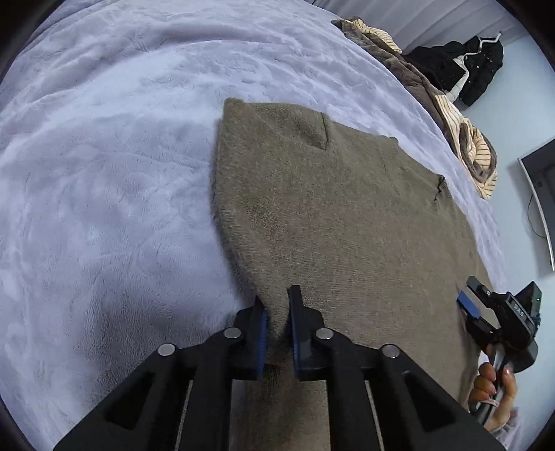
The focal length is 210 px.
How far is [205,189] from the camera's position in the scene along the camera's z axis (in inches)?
4.80

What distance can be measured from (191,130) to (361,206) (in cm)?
13.9

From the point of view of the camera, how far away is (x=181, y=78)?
5.24 inches

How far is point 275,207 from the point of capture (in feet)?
0.42

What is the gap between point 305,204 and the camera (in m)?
0.14

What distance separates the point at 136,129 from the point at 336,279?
16.5 centimetres

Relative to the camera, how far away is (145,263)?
0.312 feet

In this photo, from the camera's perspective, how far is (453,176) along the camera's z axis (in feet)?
1.03

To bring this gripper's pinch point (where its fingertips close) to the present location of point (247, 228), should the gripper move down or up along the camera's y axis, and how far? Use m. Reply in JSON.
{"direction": "up", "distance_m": 0.039}

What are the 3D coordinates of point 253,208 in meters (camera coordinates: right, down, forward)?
(-0.015, -0.016, 0.121)

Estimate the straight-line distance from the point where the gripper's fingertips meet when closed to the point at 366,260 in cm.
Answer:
7.1

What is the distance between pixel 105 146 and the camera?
0.09 m

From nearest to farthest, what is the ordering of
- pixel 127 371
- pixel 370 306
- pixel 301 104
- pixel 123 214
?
pixel 127 371 < pixel 123 214 < pixel 370 306 < pixel 301 104

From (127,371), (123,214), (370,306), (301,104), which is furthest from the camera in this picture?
(301,104)

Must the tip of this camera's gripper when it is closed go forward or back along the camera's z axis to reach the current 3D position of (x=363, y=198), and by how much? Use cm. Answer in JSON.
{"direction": "forward", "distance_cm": 3.5}

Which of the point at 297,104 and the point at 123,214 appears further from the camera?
the point at 297,104

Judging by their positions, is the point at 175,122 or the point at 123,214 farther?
the point at 175,122

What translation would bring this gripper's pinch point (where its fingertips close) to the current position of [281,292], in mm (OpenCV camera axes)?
(1, -7, -24)

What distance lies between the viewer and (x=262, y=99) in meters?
0.16

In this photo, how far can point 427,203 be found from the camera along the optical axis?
0.23 metres

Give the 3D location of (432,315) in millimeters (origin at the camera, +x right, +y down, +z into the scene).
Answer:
(164, 84, 175)

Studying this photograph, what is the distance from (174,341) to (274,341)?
5.1 cm

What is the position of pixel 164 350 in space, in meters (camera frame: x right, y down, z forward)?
(-0.043, 0.043, 0.064)

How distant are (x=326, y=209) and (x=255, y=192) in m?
0.05

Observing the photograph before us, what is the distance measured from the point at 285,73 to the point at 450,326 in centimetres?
35.3

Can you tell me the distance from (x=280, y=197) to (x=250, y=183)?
2.0cm
